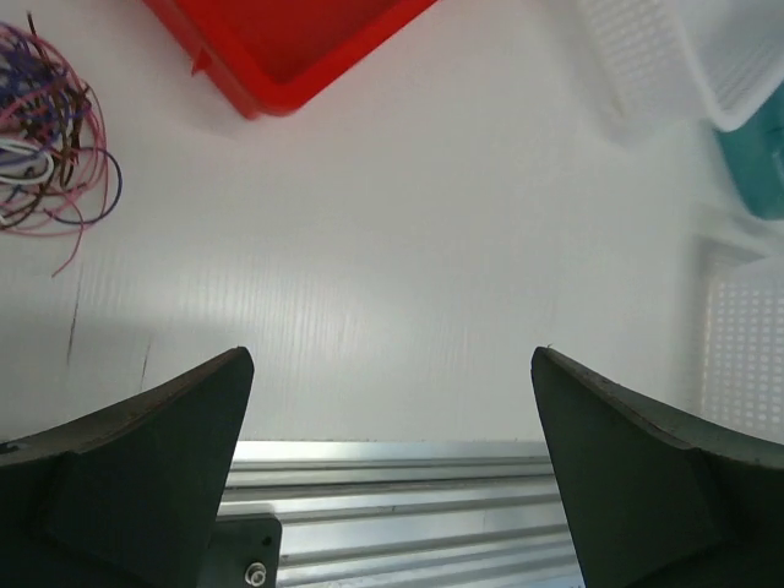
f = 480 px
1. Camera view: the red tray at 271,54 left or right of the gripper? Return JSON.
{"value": "left"}
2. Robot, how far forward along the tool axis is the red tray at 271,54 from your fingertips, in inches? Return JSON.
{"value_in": 10.9}
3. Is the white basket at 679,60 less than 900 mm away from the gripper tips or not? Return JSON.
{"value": true}
